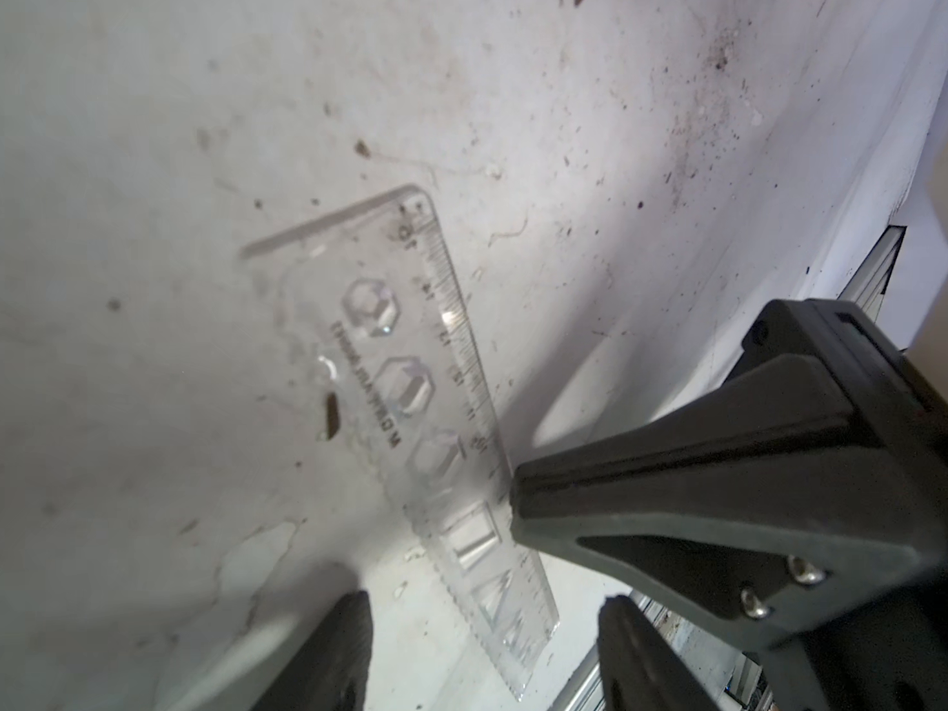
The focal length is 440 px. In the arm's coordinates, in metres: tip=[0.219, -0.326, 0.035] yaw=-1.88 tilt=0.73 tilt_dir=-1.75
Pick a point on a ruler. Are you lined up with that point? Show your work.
Ruler: at (430, 367)
Going straight down, the gripper lands at: (436, 562)
Error right in the image ≈ 0.000 m
Error up in the image ≈ 0.050 m
Image right, in the arm's axes = (cos(yaw), sin(yaw)) = (cos(-1.88), sin(-1.88)) = (-0.304, -0.953)
Image up, in the arm's axes = (-sin(yaw), cos(yaw)) = (0.953, -0.304)
Move = error right × image right + error up × image up = 0.000 × (-0.304, -0.953) + 0.050 × (0.953, -0.304) = (0.048, -0.015) m
Target = tip + move = (0.219, -0.326) + (0.048, -0.015) = (0.267, -0.341) m
Distance to move = √(0.048² + (-0.015)²) = 0.050 m
Lined up (within 0.02 m)? 0.050 ≥ 0.02, so no
